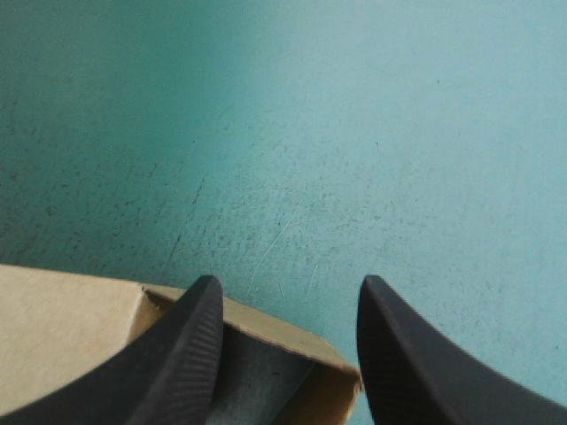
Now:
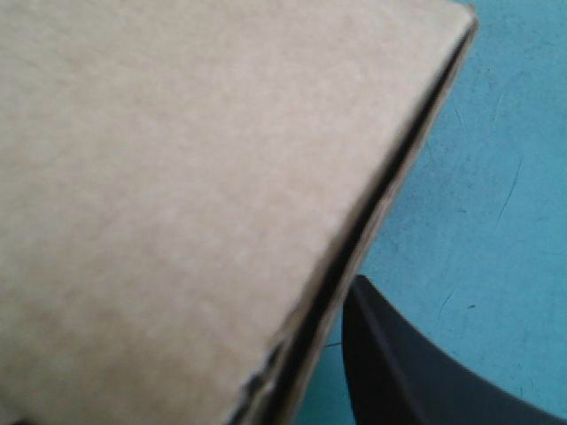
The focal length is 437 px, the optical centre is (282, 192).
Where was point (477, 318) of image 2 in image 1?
out of view
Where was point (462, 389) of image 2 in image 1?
on the gripper
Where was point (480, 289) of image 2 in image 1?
out of view
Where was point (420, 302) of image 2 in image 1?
out of view
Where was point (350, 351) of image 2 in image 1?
on the gripper
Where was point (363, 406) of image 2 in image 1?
on the gripper
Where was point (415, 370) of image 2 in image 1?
on the gripper
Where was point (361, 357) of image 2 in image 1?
on the gripper
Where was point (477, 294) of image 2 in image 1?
out of view
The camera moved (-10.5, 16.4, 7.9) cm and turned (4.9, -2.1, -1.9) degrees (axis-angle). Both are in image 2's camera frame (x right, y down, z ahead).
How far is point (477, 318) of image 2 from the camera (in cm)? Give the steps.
In image 1: out of view, so can't triangulate
Depth ≈ 24.3 cm
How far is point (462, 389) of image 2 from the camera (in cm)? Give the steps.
In image 1: it moves with the camera, so can't triangulate
Depth ≈ 6.9 cm
